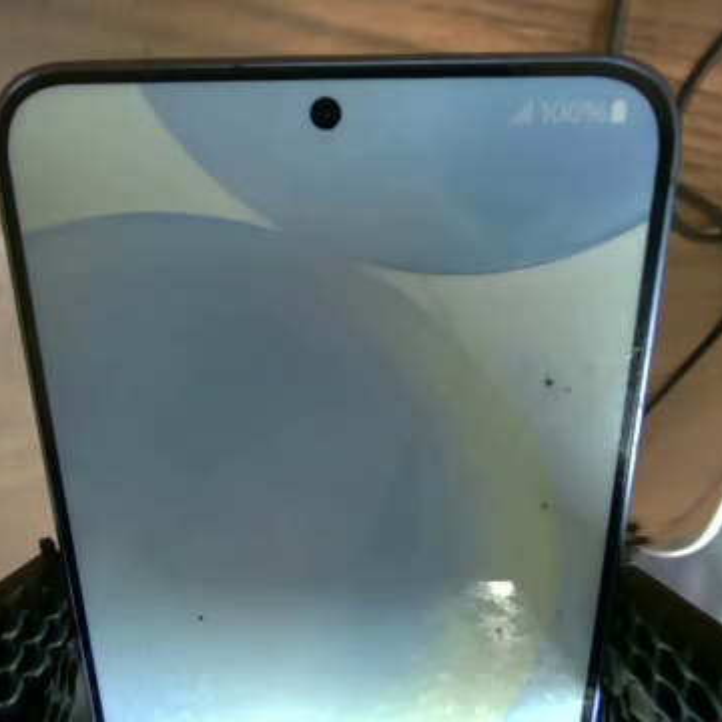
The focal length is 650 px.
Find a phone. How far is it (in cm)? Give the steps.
Location: (335, 243)
Edge pixels: (34, 395), (642, 386)
Size in the image = √((642 − 34)² + (395 − 386)²) = 608 px
Real size ≈ 7.5 cm
Depth = focal length × real size ÷ size in the image = 650 × 7.5 ÷ 608 = 8.0 cm
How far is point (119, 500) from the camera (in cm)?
8.5
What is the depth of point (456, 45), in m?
0.189
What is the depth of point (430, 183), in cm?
7.3
